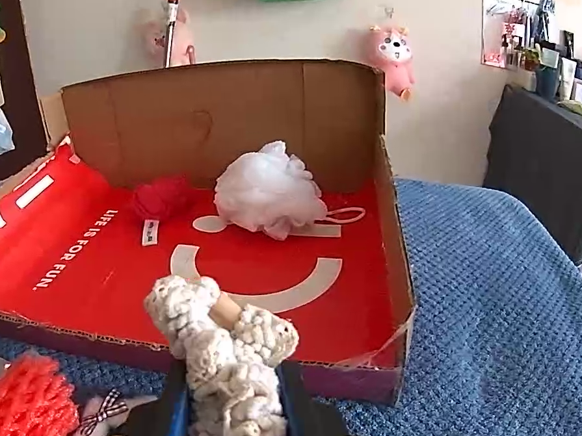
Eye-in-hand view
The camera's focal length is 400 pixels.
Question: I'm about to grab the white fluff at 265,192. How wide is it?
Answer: Maybe 8.4cm.

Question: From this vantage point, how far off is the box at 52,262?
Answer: Maybe 34.4cm.

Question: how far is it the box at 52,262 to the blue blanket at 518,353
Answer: Roughly 38.6cm in a straight line.

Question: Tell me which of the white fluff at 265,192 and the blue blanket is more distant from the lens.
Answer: The white fluff, it's more distant.

